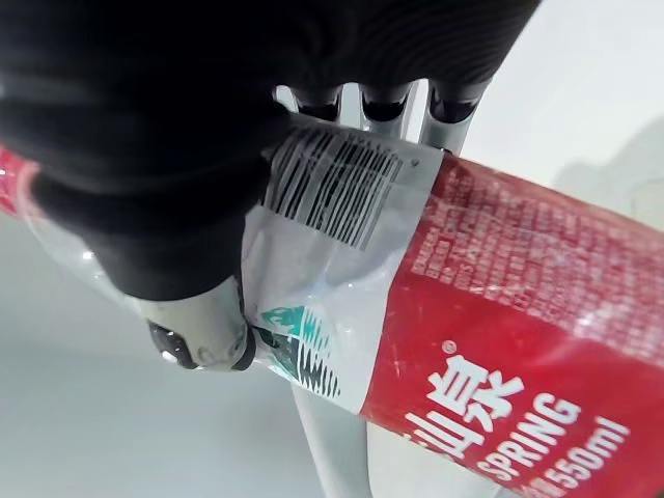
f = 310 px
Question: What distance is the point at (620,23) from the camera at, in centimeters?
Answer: about 17.3 cm

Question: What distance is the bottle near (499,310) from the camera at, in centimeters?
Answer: about 6.7 cm

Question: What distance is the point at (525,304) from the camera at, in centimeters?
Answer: about 6.6 cm

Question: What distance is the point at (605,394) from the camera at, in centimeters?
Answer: about 6.3 cm

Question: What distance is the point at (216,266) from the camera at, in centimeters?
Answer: about 6.1 cm

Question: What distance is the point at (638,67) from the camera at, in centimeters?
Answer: about 16.3 cm

